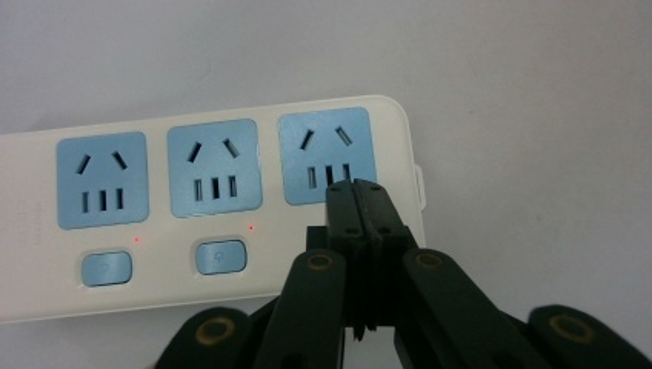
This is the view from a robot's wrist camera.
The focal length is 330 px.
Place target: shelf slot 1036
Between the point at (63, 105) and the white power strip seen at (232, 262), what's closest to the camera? The white power strip seen at (232, 262).
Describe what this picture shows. A black robot gripper reaches over a white power strip with blue sockets and switches, lying on a plain pale surface.
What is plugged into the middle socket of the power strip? Nothing, that socket is empty.
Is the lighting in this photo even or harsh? Even
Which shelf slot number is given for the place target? The place target is shelf slot 1036.
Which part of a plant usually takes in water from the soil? The roots
